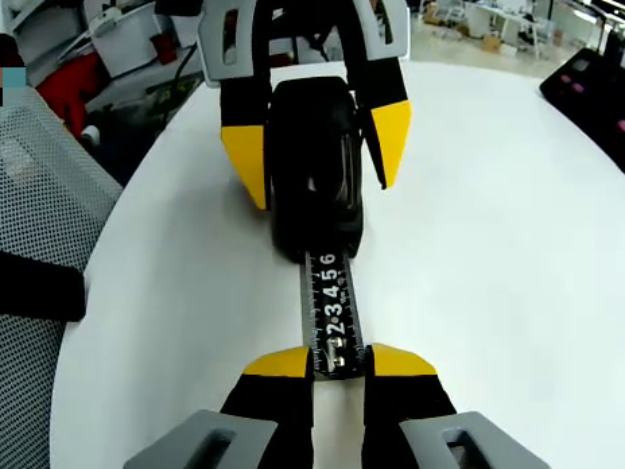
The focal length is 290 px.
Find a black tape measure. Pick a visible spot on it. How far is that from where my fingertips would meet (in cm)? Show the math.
Where the fingertips would meet: at (347, 336), depth ≈ 12.5 cm
Black tape measure: at (334, 324), depth ≈ 12.4 cm
Ahead = object depth − fingertip depth = 12.4 − 12.5 = -0.1 cm
Right of the fingertips ≈ -0.6 cm
Down from the fingertips ≈ -0.8 cm
Distance = √(ahead² + right² + down²) = √((-0.1)² + (-0.6)² + (-0.8)²) = 1.0 cm
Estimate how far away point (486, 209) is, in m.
0.187
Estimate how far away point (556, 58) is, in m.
2.947
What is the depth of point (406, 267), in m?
0.160
